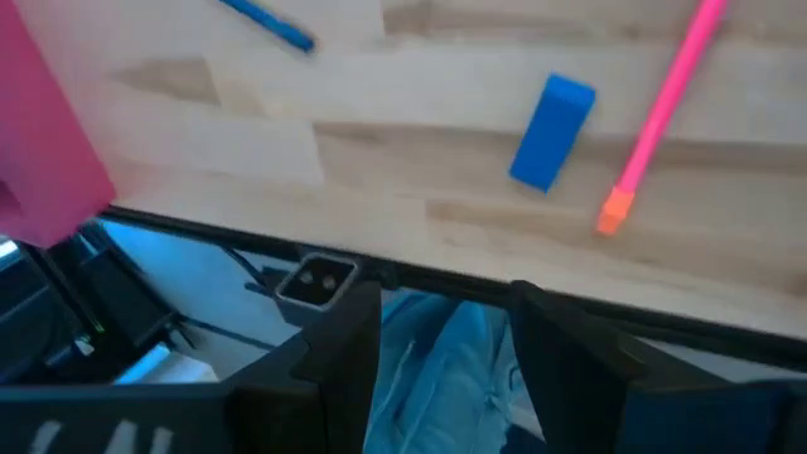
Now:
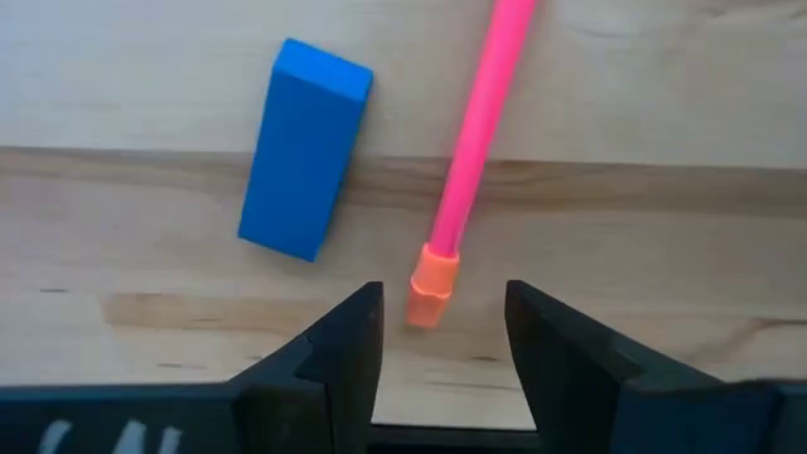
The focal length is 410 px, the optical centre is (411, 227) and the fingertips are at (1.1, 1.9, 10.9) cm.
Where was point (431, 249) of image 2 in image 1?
[618, 189]
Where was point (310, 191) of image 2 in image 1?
[552, 153]
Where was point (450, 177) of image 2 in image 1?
[635, 150]
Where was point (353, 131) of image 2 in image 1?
[580, 123]
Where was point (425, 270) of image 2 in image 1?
[613, 201]
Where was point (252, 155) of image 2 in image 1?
[523, 135]
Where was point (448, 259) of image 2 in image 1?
[627, 195]
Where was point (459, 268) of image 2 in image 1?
[633, 200]
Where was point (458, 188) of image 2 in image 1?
[639, 156]
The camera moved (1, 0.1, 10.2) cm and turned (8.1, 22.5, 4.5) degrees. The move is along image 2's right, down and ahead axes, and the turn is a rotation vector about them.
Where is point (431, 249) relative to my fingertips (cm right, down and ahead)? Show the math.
Match in image 1: (618, 189)
Lens distortion: small, but the shift is too small to rely on once the turn is undone
Depth by eye ≈ 10.2 cm
Right of the camera = (x − centre x) × depth ÷ focal length = (431 − 411) × 10.2 ÷ 410 = 0.5 cm
Down from the camera = (y − centre y) × depth ÷ focal length = (249 − 227) × 10.2 ÷ 410 = 0.5 cm
Offset = (right, down, depth) − fingertips = (0.5, 0.5, 10.2) − (1.1, 1.9, 10.9) = (-0.6, -1.4, -0.7) cm
Would the fingertips close on that exact spot? maybe
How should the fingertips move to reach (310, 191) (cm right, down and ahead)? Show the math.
Match in image 1: (552, 153)
Lens distortion: small
With the camera's turn undone = (552, 153) rotated by (-8.1, -22.5, -4.5) degrees = (381, 211)
Parallax in x = 381 − 310 = 71 px
Pixels from centre = 381 − 411 = -30 px
Depth = (focal length × move right − pixels from centre × move ahead) ÷ parallax = (410 × 1 − (-30) × 10.2) ÷ 71 = (410 − (-306)) ÷ 71 = 716 ÷ 71 = 10.1 cm
Right of the camera = (x − centre x) × depth ÷ focal length = (310 − 411) × 10.1 ÷ 410 = -2.5 cm
Down from the camera = (y − centre y) × depth ÷ focal length = (191 − 227) × 10.1 ÷ 410 = -0.9 cm
Offset = (right, down, depth) − fingertips = (-2.5, -0.9, 10.1) − (1.1, 1.9, 10.9) = (-3.6, -2.8, -0.8) cm
Would the fingertips close on that exact spot? no
